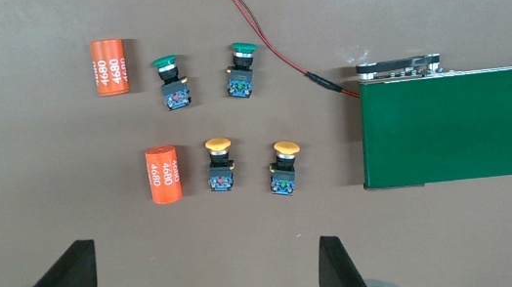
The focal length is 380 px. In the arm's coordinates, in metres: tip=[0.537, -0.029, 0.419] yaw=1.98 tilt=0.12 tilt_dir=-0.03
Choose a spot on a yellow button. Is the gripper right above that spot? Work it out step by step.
Yellow button: pixel (283, 147)
Spot straight below the gripper: (240, 93)
Offset right in the image ≈ 0.065 m
Offset up in the image ≈ -0.084 m
Image right, in the arm's axes = (cos(yaw), sin(yaw)) = (cos(1.98), sin(1.98)) = (-0.398, 0.917)
Image up, in the arm's axes = (-sin(yaw), cos(yaw)) = (-0.917, -0.398)
Move = offset right × image right + offset up × image up = 0.065 × (-0.398, 0.917) + (-0.084) × (-0.917, -0.398) = (0.051, 0.093) m
Target = tip + move = (0.537, -0.029) + (0.051, 0.093) = (0.588, 0.064) m
Length of the move = √(0.051² + 0.093²) = 0.106 m
Lined up (within 0.02 m)? 0.106 ≥ 0.02, so no
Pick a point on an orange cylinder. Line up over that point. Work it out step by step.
Orange cylinder: pixel (107, 51)
Spot straight below the gripper: (240, 93)
Offset right in the image ≈ -0.187 m
Offset up in the image ≈ 0.067 m
Image right, in the arm's axes = (cos(yaw), sin(yaw)) = (cos(1.98), sin(1.98)) = (-0.398, 0.917)
Image up, in the arm's axes = (-sin(yaw), cos(yaw)) = (-0.917, -0.398)
Move = offset right × image right + offset up × image up = -0.187 × (-0.398, 0.917) + 0.067 × (-0.917, -0.398) = (0.013, -0.198) m
Target = tip + move = (0.537, -0.029) + (0.013, -0.198) = (0.550, -0.227) m
Length of the move = √(0.013² + (-0.198)²) = 0.198 m
Lined up to begin with (within 0.02 m)? 0.198 ≥ 0.02, so no
